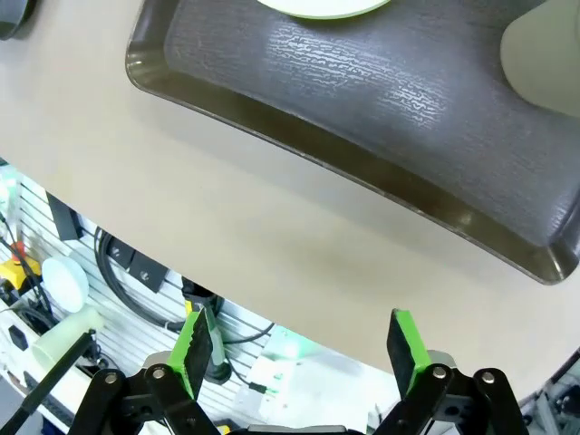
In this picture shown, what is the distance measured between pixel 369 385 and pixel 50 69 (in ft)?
1.97

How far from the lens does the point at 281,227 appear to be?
25.8 centimetres

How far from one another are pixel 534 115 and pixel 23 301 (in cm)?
92.6

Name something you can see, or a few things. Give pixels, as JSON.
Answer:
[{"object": "mint green bowl", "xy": [326, 8]}]

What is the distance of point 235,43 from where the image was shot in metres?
0.21

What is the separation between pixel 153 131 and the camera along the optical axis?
0.25m

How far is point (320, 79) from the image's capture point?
20.6 cm

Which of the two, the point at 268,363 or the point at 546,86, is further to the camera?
the point at 268,363

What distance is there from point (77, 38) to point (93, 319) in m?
0.51

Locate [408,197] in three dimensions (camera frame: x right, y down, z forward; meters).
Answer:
(0.074, -0.018, 0.206)

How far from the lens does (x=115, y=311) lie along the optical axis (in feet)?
1.81

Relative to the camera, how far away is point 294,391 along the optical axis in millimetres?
423

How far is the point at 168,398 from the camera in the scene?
7.8 cm

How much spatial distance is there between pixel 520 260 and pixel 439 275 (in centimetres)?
6.8

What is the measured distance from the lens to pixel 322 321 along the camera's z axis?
0.936 feet

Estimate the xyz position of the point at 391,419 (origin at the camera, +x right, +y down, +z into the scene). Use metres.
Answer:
(0.024, 0.049, 0.071)

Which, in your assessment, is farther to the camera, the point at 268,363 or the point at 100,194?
the point at 268,363

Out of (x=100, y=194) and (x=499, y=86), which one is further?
(x=100, y=194)
